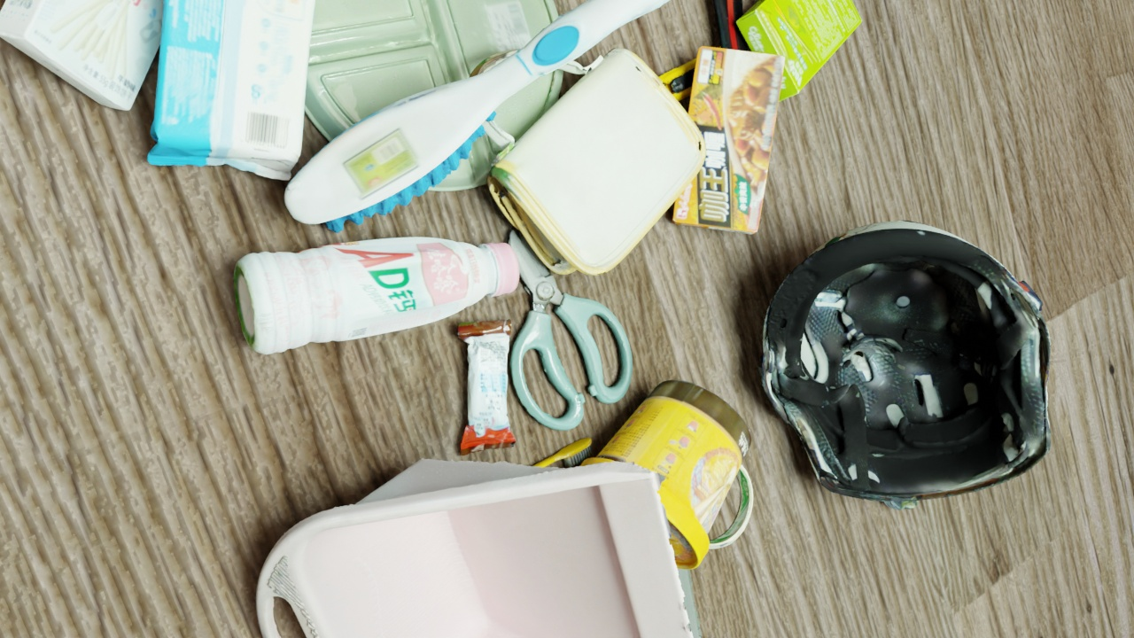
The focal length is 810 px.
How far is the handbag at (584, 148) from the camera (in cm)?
63.8
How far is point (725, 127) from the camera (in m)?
0.697
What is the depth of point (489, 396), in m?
0.620
